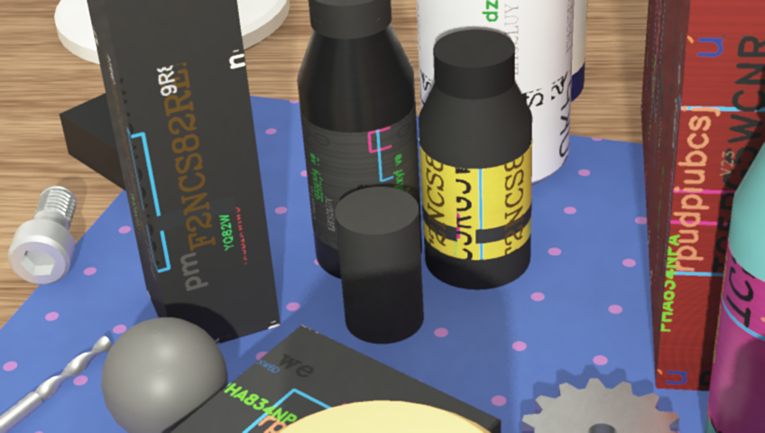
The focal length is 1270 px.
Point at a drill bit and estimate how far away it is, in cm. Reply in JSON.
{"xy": [50, 387], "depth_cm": 46.2}
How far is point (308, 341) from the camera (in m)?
0.437
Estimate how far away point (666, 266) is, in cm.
42.0
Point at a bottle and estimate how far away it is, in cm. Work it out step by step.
Pixel: (475, 163)
Opposite edges: (475, 29), (475, 289)
Apparent size = 289 − 29 = 260 px
Actual size ≈ 10.2 cm
Depth = focal length × actual size ÷ apparent size = 1270 × 10.2 ÷ 260 = 49.8 cm
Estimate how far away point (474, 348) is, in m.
0.473
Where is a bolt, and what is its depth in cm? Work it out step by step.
Pixel: (45, 239)
Opposite edges: (19, 226), (74, 243)
Apparent size = √((74 − 19)² + (243 − 226)²) = 58 px
Actual size ≈ 2.2 cm
Depth = focal length × actual size ÷ apparent size = 1270 × 2.2 ÷ 58 = 48.2 cm
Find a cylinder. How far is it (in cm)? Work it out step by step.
Pixel: (381, 264)
Opposite edges: (374, 187), (388, 343)
Apparent size = √((388 − 374)² + (343 − 187)²) = 157 px
Actual size ≈ 5.9 cm
Depth = focal length × actual size ÷ apparent size = 1270 × 5.9 ÷ 157 = 47.7 cm
